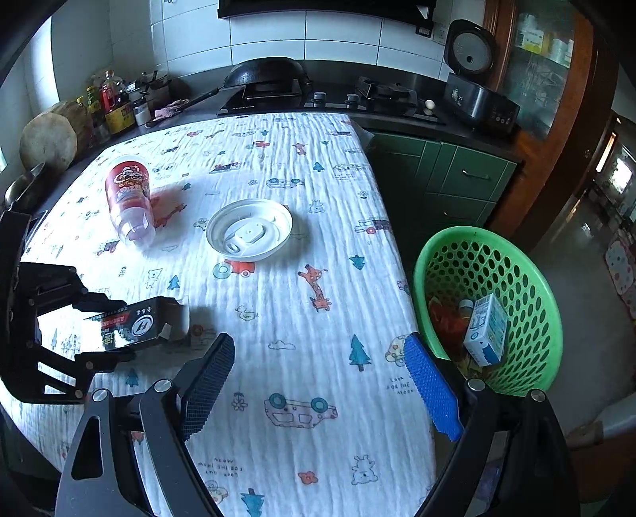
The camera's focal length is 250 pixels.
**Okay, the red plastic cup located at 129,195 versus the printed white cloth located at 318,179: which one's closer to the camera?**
the red plastic cup

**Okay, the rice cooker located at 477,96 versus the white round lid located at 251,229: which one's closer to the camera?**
the white round lid

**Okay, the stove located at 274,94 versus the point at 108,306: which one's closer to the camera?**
the point at 108,306

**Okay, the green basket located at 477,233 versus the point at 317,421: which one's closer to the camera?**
the point at 317,421

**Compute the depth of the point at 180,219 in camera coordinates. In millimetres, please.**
286mm

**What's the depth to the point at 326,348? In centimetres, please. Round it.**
20cm

